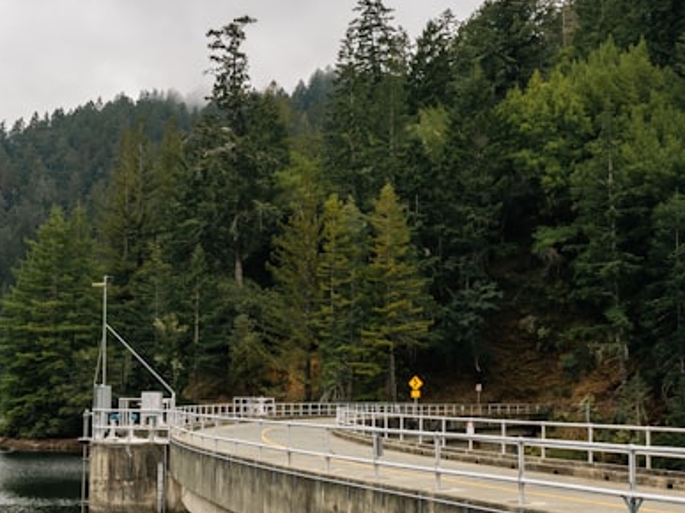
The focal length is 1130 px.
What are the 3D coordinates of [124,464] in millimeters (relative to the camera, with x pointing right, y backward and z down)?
(-8949, -46390, 8581)

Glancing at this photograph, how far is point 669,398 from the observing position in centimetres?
6318

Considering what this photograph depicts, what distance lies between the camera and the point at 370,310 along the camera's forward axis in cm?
7635

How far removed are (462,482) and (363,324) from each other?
52.4 metres

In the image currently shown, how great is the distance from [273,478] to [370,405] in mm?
41139

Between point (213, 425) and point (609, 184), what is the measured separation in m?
29.4

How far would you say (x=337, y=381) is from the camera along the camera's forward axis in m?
76.6

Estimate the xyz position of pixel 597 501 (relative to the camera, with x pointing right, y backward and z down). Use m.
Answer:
(4.54, -19.84, 4.37)

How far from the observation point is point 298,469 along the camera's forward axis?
1044 inches

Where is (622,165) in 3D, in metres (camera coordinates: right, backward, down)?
(17.50, -70.06, -5.68)

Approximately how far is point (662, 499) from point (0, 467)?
7304 centimetres

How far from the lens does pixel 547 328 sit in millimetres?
76419

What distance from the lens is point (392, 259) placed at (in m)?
75.4

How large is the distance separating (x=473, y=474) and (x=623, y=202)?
5345cm

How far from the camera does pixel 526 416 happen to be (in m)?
67.6

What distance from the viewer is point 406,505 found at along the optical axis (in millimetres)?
20463

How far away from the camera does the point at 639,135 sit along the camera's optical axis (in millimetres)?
72134
